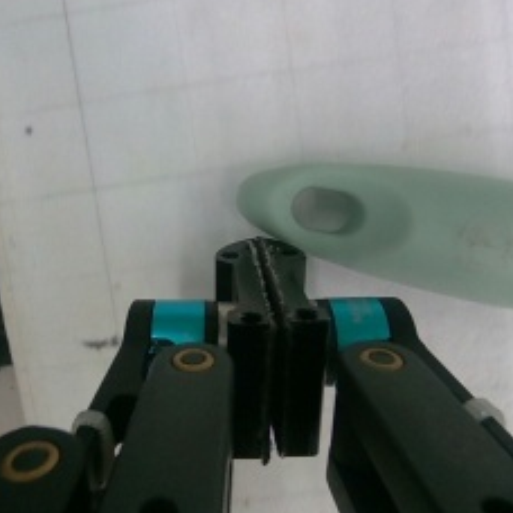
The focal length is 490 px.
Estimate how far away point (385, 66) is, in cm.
10.9
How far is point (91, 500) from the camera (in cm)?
5.4
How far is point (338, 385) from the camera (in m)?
0.068
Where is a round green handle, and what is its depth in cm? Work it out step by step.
Pixel: (493, 241)
Endpoints: (454, 293), (473, 177)
Span in the image = √((473 - 454)² + (293 - 177)²) = 118 px
Physical span ≈ 2.3 cm
Depth = focal length × physical span / span in the image = 490 × 2.3 / 118 = 9.6 cm
